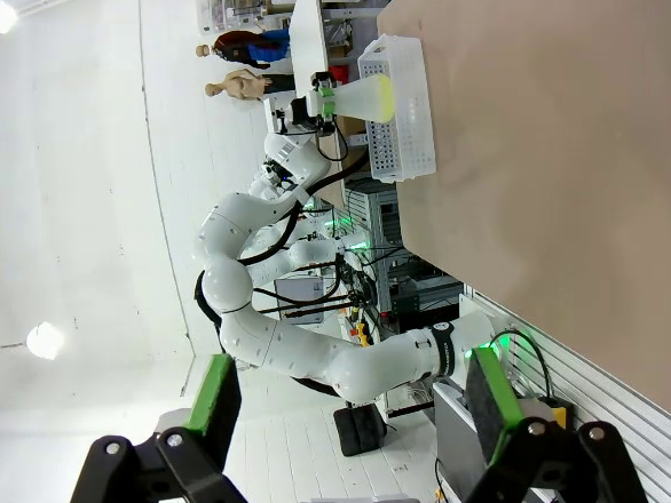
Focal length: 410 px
what depth is the spot at pixel (2, 102) at
=> 3.44 m
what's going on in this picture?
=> it's a sideways view of a white-walled workspace where a white robot arm holds a cone-shaped container with a yellowish bottom by a white basket on a brown table, with two people in the background.
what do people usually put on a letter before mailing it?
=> a postage stamp
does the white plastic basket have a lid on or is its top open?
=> the basket's top is open, with no lid on it.
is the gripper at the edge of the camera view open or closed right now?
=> it's open, with a wide gap between its two fingers.
Find the distance between the flask at (365, 98) and the camera.
=> 0.79 m
